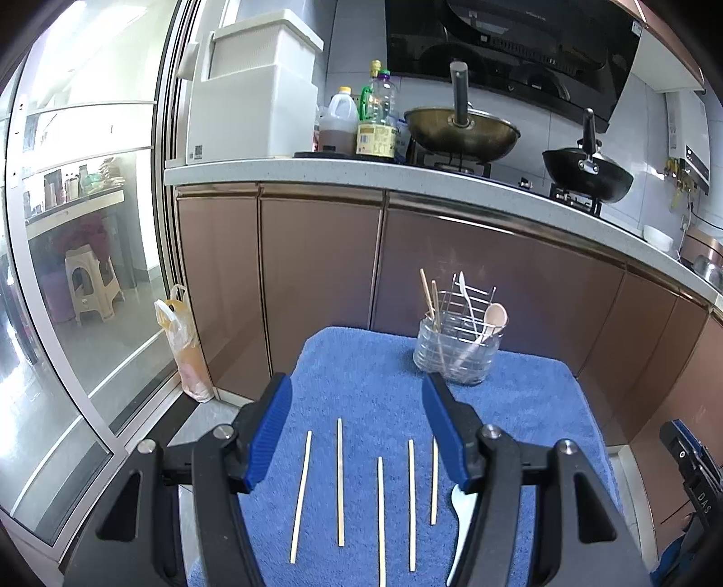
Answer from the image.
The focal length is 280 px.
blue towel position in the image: (362,375)
